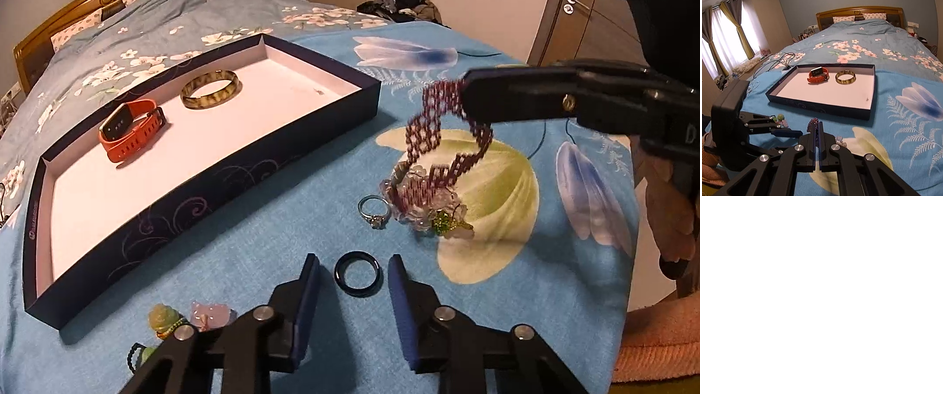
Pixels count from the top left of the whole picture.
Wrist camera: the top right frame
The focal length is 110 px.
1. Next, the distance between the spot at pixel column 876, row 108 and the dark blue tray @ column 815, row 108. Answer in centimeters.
13.4cm.
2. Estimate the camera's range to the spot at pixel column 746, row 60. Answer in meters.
2.026m.
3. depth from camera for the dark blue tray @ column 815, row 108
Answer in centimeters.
24.6cm.
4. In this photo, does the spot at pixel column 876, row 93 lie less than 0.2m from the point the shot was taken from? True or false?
False.
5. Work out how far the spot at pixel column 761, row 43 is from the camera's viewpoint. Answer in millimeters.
2164mm.
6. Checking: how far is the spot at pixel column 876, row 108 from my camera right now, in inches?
8.7in.
